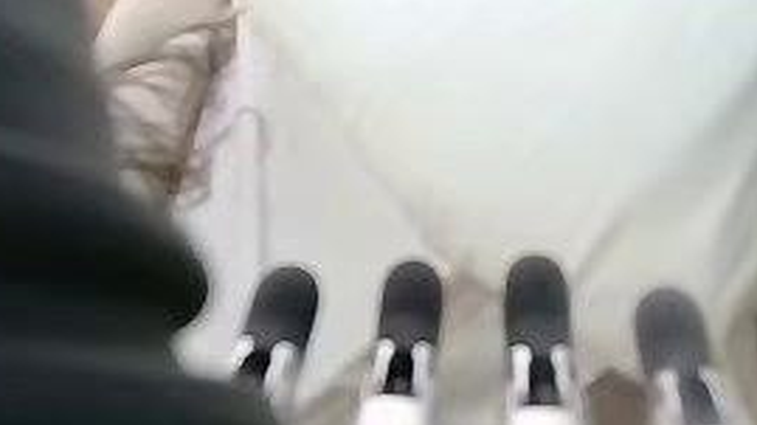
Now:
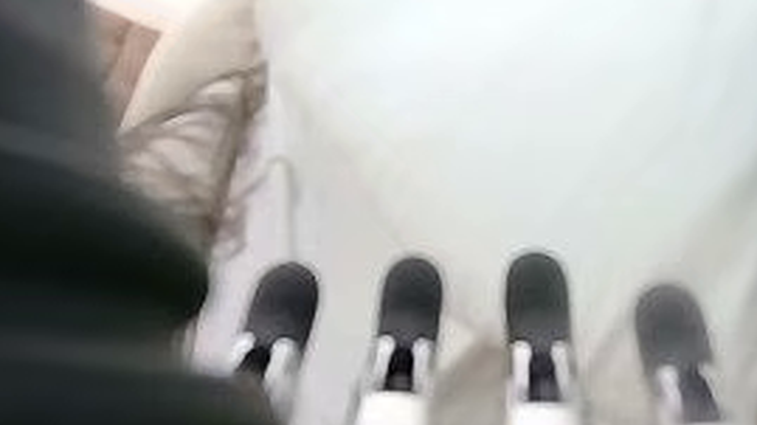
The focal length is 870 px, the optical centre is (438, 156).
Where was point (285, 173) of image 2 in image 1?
[255, 122]
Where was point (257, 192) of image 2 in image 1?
[224, 142]
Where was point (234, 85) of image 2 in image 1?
[202, 38]
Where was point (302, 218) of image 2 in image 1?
[272, 164]
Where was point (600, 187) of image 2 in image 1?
[587, 120]
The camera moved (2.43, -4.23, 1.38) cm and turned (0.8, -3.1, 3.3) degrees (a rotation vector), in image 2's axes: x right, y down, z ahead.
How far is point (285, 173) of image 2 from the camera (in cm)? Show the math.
Match in image 1: (255, 122)
Lens distortion: small
Without the rotation = (255, 122) rotated by (-0.8, 3.1, -3.3) degrees = (302, 144)
Parallax in y = 144 − 173 = -29 px
Pixels from centre = 144 − 156 = -12 px
Depth = (focal length × move down − pixels from centre × move ahead) ÷ parallax = (870 × (-4.23) − (-12) × 1.38) ÷ (-29) = (-3680.1 − (-16.56)) ÷ (-29) = -3663.54 ÷ (-29) = 126.3 cm
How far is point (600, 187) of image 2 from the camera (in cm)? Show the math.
Match in image 1: (587, 120)
Lens distortion: small
Without the rotation = (587, 120) rotated by (-0.8, 3.1, -3.3) degrees = (634, 122)
Parallax in y = 122 − 187 = -65 px
Pixels from centre = 122 − 156 = -34 px
Depth = (focal length × move down − pixels from centre × move ahead) ÷ parallax = (870 × (-4.23) − (-34) × 1.38) ÷ (-65) = (-3680.1 − (-46.92)) ÷ (-65) = -3633.18 ÷ (-65) = 55.9 cm
